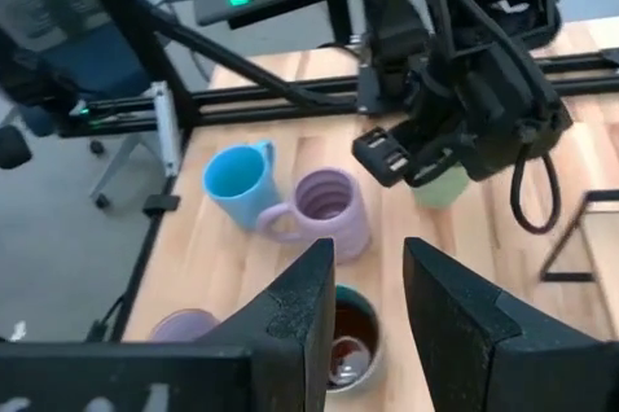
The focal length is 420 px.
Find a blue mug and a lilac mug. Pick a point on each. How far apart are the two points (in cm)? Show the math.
Blue mug: at (237, 171), depth ≈ 58.7 cm
Lilac mug: at (341, 226), depth ≈ 47.6 cm
Offset in the image plane ≈ 15.6 cm
Depth offset = 58.7 − 47.6 = 11.1 cm
Distance = √(offset in the image plane² + depth offset²) = √(15.6² + 11.1²) = 19.1 cm
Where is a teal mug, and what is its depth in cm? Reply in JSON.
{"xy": [435, 196], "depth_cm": 53.1}
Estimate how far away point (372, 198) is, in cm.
59.7
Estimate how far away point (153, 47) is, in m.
0.620
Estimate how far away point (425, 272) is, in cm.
8.7
